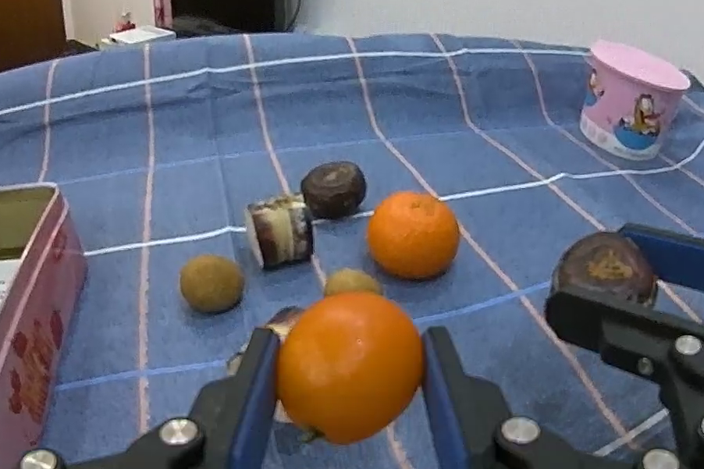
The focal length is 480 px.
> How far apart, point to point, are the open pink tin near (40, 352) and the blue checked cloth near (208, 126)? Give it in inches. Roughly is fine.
The distance separating the open pink tin near (40, 352) and the blue checked cloth near (208, 126) is roughly 9 inches.
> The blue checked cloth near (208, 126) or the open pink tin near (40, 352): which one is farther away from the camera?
For the blue checked cloth near (208, 126) versus the open pink tin near (40, 352), the deeper object is the blue checked cloth.
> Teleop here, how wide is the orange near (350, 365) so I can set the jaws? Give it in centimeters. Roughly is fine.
The width across the orange near (350, 365) works out to 4 centimeters.
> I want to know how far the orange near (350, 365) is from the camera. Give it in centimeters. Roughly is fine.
The camera sees the orange near (350, 365) at a depth of 10 centimeters.
